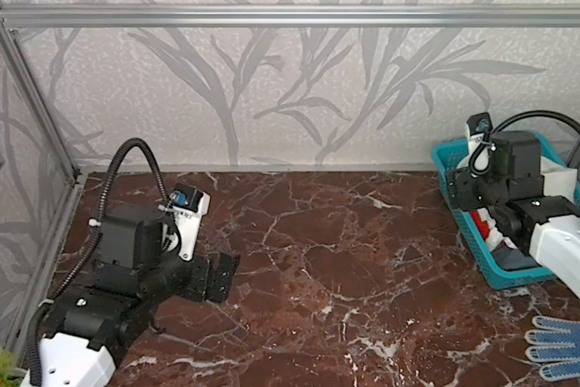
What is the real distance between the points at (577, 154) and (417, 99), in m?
0.421
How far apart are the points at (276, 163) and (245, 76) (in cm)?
25.0
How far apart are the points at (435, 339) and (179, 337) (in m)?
0.471
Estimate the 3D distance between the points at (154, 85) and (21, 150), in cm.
30.4
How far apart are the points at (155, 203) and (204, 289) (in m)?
0.553
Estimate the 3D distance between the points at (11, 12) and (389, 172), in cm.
83.6
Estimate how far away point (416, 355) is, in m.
0.950
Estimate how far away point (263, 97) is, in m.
1.139
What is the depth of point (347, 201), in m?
1.185
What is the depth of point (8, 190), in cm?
104.4
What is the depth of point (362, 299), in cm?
101.9
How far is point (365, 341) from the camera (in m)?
0.965
